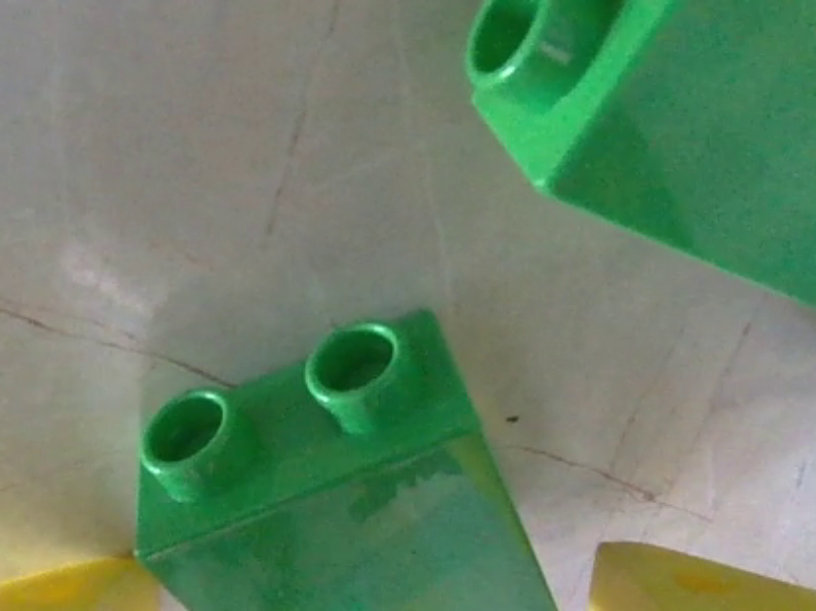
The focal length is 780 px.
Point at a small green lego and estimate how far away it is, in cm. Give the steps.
Pixel: (334, 517)
Edge pixels: (170, 592), (493, 458)
Size in the image = sqrt((493 - 170)^2 + (592 - 458)^2) = 350 px
Real size ≈ 3.1 cm
Distance = focal length * real size / size in the image = 780 * 3.1 / 350 = 6.9 cm
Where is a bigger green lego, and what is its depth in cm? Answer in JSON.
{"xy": [748, 54], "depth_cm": 4.8}
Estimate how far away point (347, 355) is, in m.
0.070
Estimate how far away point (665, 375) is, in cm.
8.8
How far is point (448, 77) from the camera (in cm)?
6.1
